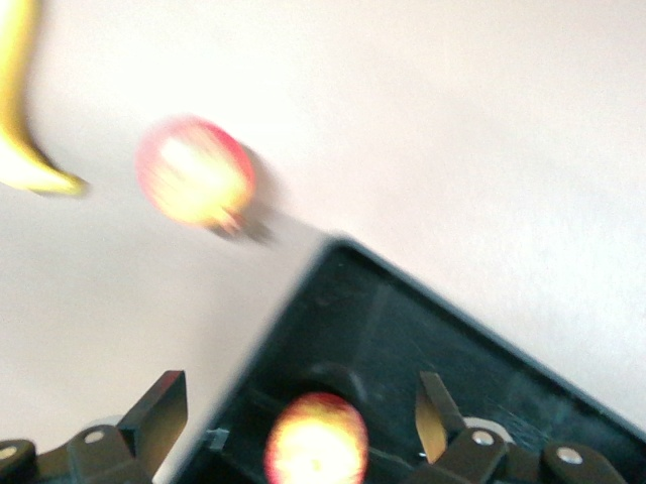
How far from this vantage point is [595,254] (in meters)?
0.298

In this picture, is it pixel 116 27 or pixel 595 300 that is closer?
pixel 595 300

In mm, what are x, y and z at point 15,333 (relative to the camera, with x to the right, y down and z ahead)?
(-292, 82, 365)

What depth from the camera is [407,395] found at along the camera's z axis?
0.321m

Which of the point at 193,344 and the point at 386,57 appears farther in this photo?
the point at 193,344

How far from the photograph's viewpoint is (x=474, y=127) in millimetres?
302

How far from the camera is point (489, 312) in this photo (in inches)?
12.23

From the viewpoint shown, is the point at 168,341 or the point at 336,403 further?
the point at 168,341

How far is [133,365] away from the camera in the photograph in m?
0.352

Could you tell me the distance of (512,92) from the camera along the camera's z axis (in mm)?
297

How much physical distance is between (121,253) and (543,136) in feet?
1.190

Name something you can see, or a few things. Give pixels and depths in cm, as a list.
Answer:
- apple [317,441]: 26.4 cm
- box [454,344]: 31.4 cm

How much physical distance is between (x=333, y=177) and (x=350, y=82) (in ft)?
0.253

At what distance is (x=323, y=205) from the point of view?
32.0cm

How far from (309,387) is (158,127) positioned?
0.841 ft

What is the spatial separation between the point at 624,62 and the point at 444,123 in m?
0.135

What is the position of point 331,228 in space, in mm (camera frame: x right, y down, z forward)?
(4, -15, 321)

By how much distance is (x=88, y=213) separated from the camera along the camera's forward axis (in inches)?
13.65
